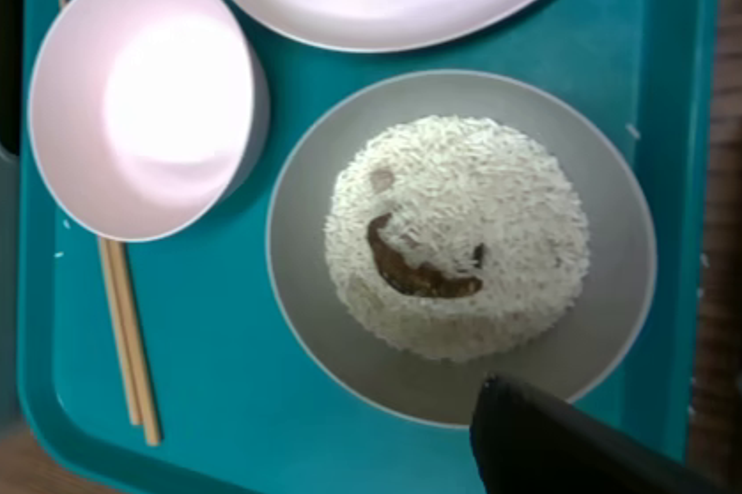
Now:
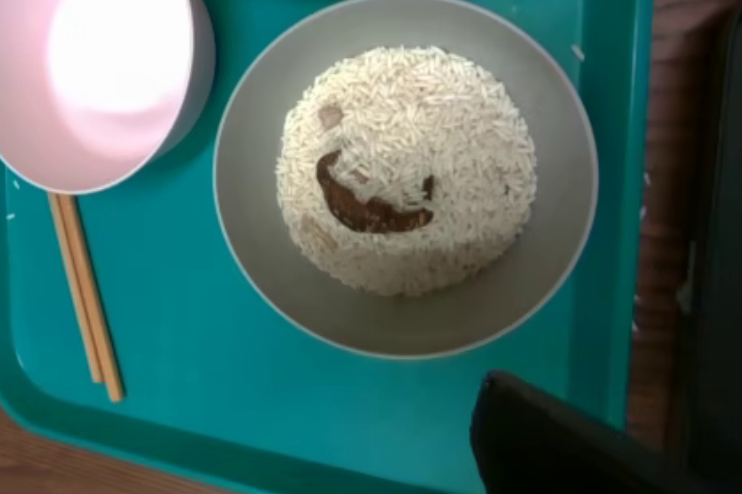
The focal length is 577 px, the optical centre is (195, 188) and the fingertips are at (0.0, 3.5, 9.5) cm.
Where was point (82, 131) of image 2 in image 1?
[138, 180]
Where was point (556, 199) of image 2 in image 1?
[610, 274]
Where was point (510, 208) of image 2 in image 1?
[562, 280]
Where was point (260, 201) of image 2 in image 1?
[309, 258]
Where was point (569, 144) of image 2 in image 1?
[624, 221]
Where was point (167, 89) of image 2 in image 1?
[224, 145]
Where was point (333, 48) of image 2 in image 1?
[388, 115]
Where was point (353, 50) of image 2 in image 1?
[406, 117]
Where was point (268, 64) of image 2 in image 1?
[324, 129]
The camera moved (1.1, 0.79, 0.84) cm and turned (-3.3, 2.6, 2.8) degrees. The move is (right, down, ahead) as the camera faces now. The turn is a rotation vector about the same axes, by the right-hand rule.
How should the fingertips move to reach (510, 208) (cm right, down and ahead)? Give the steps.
Match in image 1: (562, 280)
Lens distortion: small, but there's too little parallax to triangulate reliably
Depth ≈ 20.1 cm
Right of the camera = (x - centre x) * depth / focal length = (510 - 195) * 20.1 / 577 = 11.0 cm
Down from the camera = (y - centre y) * depth / focal length = (208 - 188) * 20.1 / 577 = 0.7 cm
From the fingertips = (right, down, depth) - fingertips = (11.0, 0.7, 20.1) - (0.0, 3.5, 9.5) = (11.0, -2.8, 10.6) cm
Between the fingers? no
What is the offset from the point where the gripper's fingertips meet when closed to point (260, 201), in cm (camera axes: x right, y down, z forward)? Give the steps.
Match in image 1: (309, 258)
Lens distortion: small
Without the rotation = (309, 258) rotated by (3.3, -2.6, -2.8) degrees = (284, 219)
Shift in x = 284 - 260 = 24 px
Pixels from centre = 284 - 195 = 89 px
Depth = (focal length * move right - pixels from centre * move ahead) / shift = (577 * 1.1 - 89 * 0.84) / 24 = (634.7 - 74.76) / 24 = 559.94 / 24 = 23.3 cm
Right of the camera = (x - centre x) * depth / focal length = (260 - 195) * 23.3 / 577 = 2.6 cm
Down from the camera = (y - centre y) * depth / focal length = (201 - 188) * 23.3 / 577 = 0.5 cm
From the fingertips = (right, down, depth) - fingertips = (2.6, 0.5, 23.3) - (0.0, 3.5, 9.5) = (2.6, -3.0, 13.8) cm
Between the fingers? no
